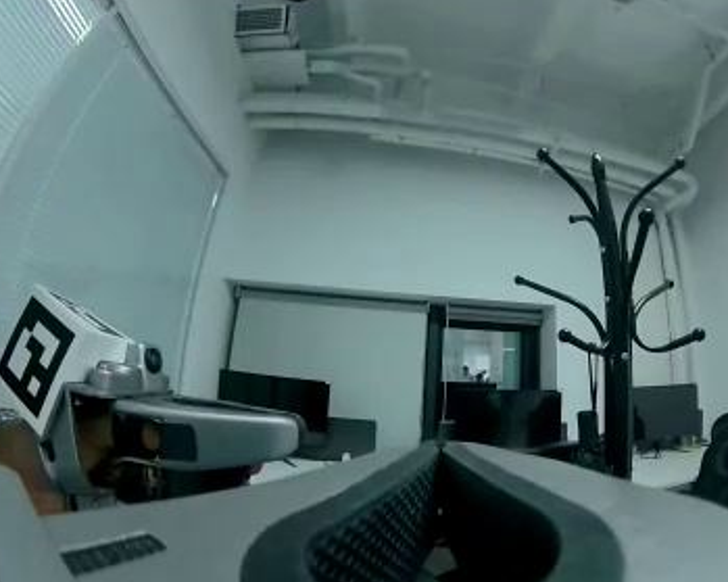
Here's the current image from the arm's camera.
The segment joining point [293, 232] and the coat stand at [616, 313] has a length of 2.06 meters.
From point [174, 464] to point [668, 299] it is 3.08 meters.
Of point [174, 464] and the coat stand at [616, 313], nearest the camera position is point [174, 464].
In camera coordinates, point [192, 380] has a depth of 1.85 meters.
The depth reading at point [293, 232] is 2.21 meters.
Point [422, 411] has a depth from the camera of 2.02 meters.
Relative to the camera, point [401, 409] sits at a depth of 2.01 meters.
